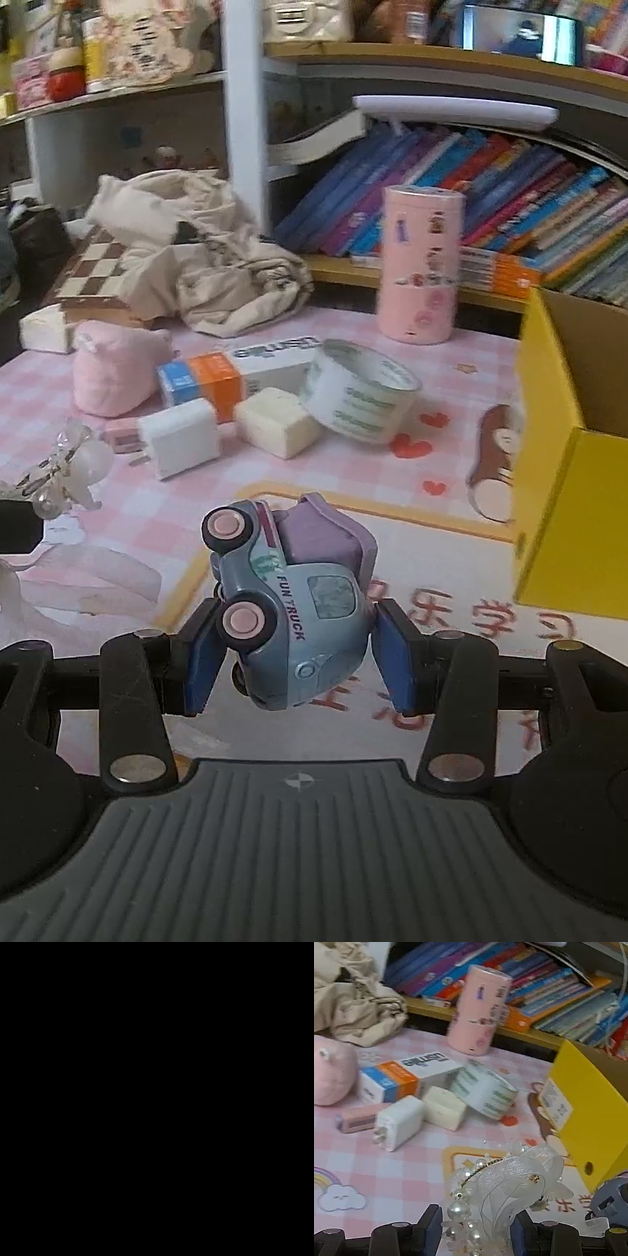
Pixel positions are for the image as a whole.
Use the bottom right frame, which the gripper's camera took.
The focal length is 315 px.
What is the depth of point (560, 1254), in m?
0.080
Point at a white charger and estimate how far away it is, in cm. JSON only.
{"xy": [399, 1124], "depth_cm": 31.3}
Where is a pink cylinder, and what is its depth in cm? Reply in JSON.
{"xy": [479, 1011], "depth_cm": 53.3}
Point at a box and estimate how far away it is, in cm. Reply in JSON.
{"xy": [623, 1118], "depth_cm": 33.6}
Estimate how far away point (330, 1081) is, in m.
0.319
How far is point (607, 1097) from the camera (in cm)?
36.5
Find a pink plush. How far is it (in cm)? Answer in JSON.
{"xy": [323, 1074], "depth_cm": 31.2}
